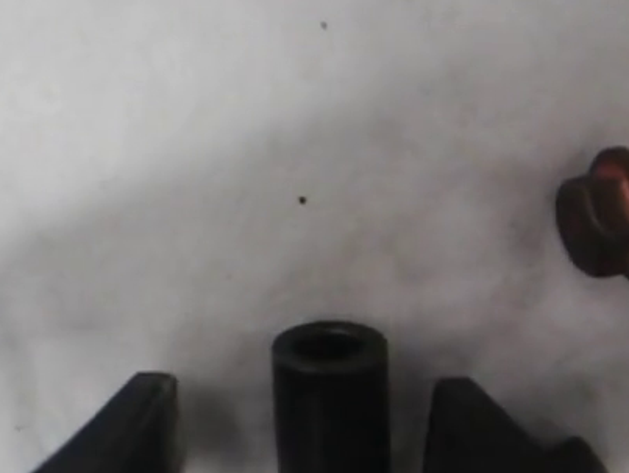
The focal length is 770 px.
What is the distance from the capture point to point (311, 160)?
0.403 ft

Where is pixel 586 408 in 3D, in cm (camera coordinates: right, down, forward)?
(4.7, 3.0, 13.7)

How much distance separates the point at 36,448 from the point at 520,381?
3.33 inches

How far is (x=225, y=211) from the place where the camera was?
0.12 meters

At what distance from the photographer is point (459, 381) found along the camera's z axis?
0.11 metres

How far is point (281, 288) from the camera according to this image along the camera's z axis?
12.8cm

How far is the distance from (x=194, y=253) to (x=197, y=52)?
32 millimetres

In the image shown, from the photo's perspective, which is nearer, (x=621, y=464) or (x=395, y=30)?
(x=395, y=30)

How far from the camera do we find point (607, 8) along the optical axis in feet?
0.39

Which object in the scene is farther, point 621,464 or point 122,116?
point 621,464

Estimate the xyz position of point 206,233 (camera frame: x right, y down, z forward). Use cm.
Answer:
(-1.8, -0.1, 12.5)

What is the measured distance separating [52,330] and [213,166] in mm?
39

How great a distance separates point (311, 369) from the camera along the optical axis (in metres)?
0.11

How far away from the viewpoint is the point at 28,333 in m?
0.13

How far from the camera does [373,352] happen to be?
0.390ft

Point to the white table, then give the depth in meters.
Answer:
(108, 119), 0.119 meters

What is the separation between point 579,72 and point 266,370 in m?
0.07
